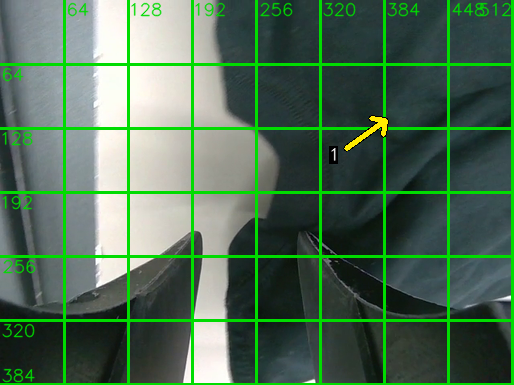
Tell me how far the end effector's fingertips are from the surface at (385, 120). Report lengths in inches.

3.1

